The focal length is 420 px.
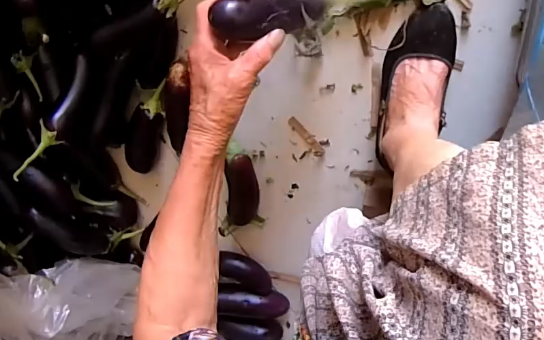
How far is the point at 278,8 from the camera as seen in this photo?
0.372 metres

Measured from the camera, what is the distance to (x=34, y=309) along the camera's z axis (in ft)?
1.831

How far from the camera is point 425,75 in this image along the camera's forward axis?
1.588ft

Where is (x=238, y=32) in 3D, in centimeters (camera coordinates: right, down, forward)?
(-3.4, -12.5, 37.0)

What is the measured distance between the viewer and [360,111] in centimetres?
58.8

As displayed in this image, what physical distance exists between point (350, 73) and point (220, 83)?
0.249 meters

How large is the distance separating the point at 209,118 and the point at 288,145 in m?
0.273

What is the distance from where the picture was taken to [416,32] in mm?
481

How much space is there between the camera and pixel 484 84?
1.685 ft

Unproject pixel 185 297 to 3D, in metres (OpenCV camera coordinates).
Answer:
(-0.087, 0.122, 0.385)

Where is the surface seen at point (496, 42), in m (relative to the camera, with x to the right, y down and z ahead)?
(0.297, -0.172, 0.483)

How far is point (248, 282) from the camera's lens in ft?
2.517

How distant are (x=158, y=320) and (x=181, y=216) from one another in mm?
103

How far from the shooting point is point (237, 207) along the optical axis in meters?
0.699

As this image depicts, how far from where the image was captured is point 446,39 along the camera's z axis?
0.484m
